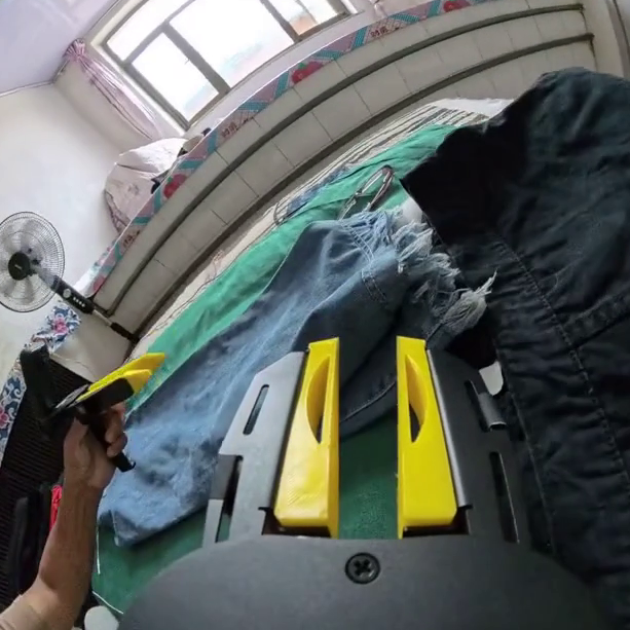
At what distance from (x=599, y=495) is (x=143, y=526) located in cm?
65.5

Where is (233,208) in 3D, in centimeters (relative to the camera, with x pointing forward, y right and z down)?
(162.4, -48.5, -62.0)

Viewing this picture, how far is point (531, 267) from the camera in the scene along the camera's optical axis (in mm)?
187

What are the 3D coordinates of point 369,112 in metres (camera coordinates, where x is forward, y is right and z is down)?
(1.340, 0.241, -1.099)

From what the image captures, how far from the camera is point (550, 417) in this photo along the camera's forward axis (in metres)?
0.130

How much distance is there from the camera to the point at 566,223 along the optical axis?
6.86 inches

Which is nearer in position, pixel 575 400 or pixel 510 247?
pixel 575 400

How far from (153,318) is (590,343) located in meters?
2.344

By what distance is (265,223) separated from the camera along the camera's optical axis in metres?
0.898

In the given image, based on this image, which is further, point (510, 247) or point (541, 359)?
point (510, 247)

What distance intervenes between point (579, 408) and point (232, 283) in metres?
0.701

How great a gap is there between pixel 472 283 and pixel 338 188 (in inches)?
19.24

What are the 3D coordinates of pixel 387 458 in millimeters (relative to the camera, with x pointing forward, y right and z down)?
(230, 62, 128)

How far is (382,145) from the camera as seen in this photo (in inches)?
28.09

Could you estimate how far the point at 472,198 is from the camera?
26.2 cm

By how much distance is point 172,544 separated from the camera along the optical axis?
36.1 cm

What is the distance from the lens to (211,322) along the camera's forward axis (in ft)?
2.291

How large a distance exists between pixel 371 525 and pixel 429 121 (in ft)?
2.865

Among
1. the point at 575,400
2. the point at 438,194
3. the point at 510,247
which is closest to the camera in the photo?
the point at 575,400

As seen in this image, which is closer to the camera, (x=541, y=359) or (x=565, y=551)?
(x=565, y=551)

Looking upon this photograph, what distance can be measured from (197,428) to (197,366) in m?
0.135

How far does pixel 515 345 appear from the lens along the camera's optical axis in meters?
0.171

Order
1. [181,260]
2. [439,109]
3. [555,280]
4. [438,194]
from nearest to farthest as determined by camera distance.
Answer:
[555,280]
[438,194]
[439,109]
[181,260]
